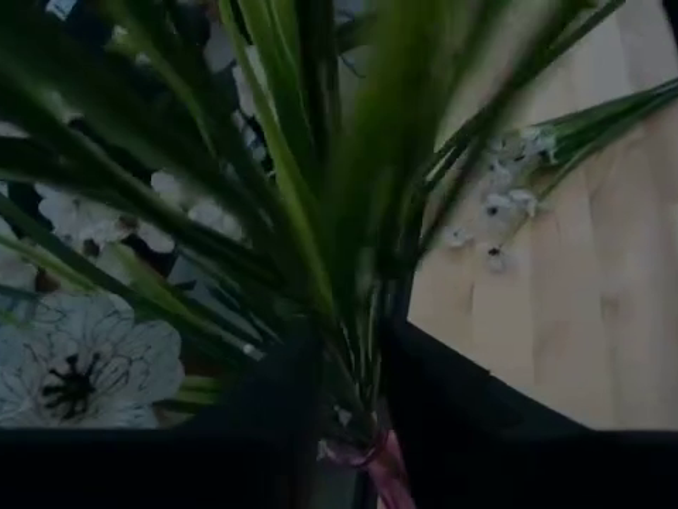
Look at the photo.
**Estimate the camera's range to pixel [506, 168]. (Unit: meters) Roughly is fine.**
0.45 meters

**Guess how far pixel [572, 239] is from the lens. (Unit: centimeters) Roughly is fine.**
38 centimeters

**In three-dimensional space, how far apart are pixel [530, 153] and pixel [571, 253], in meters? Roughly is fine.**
0.11 meters

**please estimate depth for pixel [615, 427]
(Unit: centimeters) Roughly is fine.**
29 centimeters

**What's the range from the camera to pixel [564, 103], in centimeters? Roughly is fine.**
48 centimeters

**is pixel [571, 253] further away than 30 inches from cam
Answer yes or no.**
No

